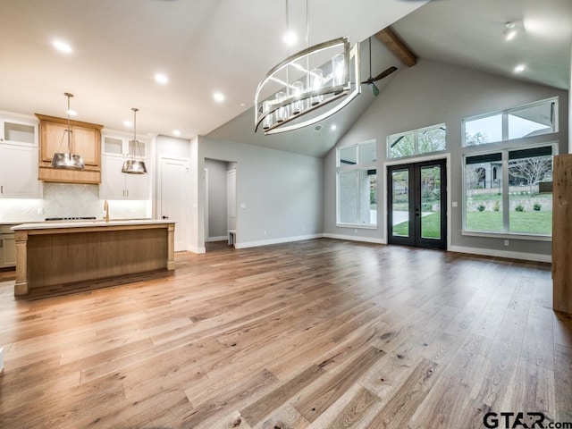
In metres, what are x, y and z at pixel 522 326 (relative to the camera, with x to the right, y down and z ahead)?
(2.28, 1.08, 2.32)

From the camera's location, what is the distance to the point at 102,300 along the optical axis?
306cm

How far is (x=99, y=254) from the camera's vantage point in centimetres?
399

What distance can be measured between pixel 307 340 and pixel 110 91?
188 inches

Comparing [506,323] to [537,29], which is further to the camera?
[537,29]

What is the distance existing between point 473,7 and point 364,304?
4.52 meters

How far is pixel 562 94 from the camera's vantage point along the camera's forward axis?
4.64m

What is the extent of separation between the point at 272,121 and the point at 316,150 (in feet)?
19.7

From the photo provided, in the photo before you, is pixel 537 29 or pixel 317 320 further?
pixel 537 29

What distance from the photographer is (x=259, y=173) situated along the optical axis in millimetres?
7500

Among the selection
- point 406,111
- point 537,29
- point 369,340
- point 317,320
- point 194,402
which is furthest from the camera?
point 406,111

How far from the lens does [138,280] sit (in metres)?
3.95

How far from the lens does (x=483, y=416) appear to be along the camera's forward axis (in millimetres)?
1319

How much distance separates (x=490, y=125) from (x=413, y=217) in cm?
276

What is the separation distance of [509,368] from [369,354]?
0.95m

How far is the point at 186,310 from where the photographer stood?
9.07 feet

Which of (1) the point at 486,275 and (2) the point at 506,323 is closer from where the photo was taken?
(2) the point at 506,323

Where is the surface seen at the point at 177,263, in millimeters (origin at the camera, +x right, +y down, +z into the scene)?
(-2331, 1046, 5168)

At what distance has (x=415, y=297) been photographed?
3.10 metres

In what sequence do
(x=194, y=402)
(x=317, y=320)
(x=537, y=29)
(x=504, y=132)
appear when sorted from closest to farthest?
1. (x=194, y=402)
2. (x=317, y=320)
3. (x=537, y=29)
4. (x=504, y=132)

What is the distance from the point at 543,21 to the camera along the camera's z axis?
123 inches

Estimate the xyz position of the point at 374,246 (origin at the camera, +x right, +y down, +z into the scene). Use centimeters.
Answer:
(262, 94, 710)

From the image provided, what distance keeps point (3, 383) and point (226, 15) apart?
3.60 m
